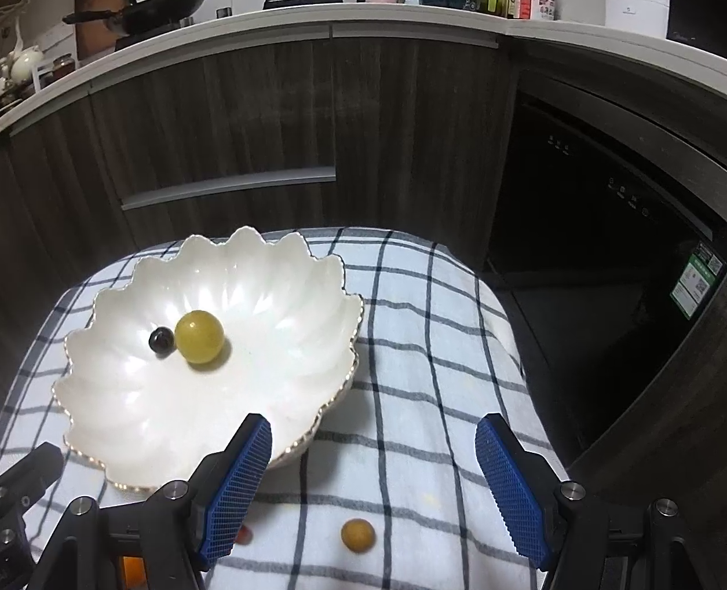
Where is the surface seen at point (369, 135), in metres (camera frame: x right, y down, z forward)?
(0.012, -0.358, 0.745)

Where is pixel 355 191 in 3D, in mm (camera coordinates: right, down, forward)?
(-19, -249, 839)

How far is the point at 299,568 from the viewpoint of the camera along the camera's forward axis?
0.180 metres

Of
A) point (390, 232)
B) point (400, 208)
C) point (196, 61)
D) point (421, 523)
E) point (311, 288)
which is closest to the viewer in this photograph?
point (421, 523)

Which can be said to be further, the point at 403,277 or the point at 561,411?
the point at 561,411

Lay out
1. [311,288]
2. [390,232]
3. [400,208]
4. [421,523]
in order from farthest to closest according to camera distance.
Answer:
[400,208], [390,232], [311,288], [421,523]

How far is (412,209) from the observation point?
2.885 ft

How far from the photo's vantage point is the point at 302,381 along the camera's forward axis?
0.287 meters

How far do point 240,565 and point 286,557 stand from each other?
3.4cm

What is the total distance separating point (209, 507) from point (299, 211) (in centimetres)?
84.1

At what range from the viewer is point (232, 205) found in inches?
32.43

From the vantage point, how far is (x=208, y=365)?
12.00 inches

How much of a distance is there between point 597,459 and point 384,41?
873mm

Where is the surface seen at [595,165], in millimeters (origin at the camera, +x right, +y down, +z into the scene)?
(349, -205, 436)

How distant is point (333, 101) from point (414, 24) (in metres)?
0.244

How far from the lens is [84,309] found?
0.369 metres

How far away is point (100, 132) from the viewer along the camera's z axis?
2.064 ft

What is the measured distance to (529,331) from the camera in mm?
724

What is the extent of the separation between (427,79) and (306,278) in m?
0.585

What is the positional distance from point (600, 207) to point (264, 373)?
509 millimetres

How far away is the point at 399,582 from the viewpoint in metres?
0.171

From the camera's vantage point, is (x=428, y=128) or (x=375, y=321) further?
(x=428, y=128)

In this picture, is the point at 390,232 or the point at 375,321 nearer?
the point at 375,321
